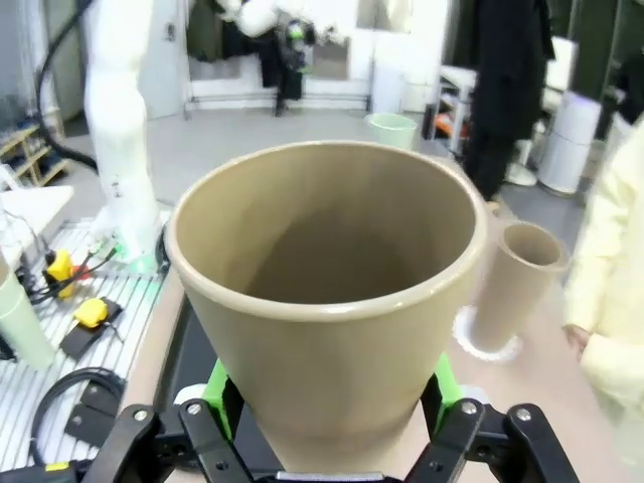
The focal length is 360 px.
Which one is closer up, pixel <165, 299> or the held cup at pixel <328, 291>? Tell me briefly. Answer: The held cup at pixel <328, 291>, it seems.
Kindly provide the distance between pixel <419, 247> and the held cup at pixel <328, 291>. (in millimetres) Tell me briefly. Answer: Somewhere around 46 millimetres.
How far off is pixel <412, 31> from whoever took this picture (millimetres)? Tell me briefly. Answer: 3350 millimetres.
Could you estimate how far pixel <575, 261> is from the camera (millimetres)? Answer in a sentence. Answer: It's about 590 millimetres away.
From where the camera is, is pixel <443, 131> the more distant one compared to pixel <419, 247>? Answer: Yep
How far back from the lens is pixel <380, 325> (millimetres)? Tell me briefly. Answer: Roughly 65 millimetres from the viewpoint.
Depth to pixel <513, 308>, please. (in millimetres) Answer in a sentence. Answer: That's 364 millimetres.
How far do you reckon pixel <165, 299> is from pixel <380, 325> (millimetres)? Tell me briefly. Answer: approx 488 millimetres
